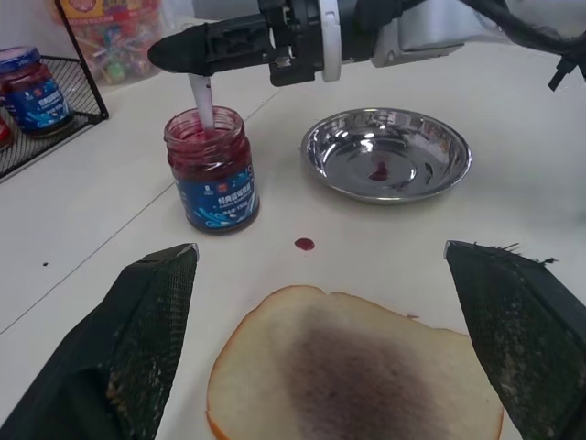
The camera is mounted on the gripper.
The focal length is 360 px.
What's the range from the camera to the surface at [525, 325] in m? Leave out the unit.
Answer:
0.07
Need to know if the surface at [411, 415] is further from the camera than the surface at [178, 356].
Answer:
Yes
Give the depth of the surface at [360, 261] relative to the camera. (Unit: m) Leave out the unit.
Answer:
0.25
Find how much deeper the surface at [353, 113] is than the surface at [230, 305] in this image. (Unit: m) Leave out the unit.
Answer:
0.12
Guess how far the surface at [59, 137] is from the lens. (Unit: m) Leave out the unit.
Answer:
0.40
